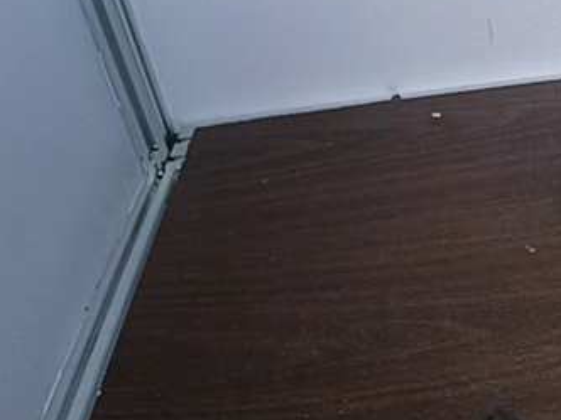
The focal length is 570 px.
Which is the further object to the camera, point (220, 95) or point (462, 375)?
point (220, 95)

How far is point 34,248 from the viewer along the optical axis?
0.323 meters

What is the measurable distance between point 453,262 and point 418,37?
0.227 metres

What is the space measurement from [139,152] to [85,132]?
89 millimetres

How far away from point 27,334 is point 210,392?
0.116m

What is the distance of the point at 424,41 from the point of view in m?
0.456

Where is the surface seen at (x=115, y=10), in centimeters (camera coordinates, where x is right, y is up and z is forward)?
(-13.7, 16.6, 43.9)

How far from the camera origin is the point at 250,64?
0.482 metres

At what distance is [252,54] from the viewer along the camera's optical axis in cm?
47.6

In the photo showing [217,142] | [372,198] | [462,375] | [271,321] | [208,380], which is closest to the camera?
[462,375]

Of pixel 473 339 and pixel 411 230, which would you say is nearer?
pixel 473 339

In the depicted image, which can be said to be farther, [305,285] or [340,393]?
[305,285]

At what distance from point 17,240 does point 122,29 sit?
22.4cm

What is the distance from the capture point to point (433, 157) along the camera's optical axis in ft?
1.273

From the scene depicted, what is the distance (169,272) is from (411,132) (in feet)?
0.675

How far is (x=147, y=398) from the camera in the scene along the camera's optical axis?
27.6cm

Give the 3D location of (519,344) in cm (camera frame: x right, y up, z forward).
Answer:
(11.6, -6.7, 25.6)

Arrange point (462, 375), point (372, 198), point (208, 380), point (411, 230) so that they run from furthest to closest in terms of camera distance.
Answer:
point (372, 198), point (411, 230), point (208, 380), point (462, 375)

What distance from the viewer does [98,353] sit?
1.004 ft

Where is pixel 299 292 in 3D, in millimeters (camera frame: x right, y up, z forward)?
(11, -46, 316)

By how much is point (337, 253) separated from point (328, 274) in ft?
0.057

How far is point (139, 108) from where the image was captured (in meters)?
0.487

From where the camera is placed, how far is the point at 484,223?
32.7 centimetres
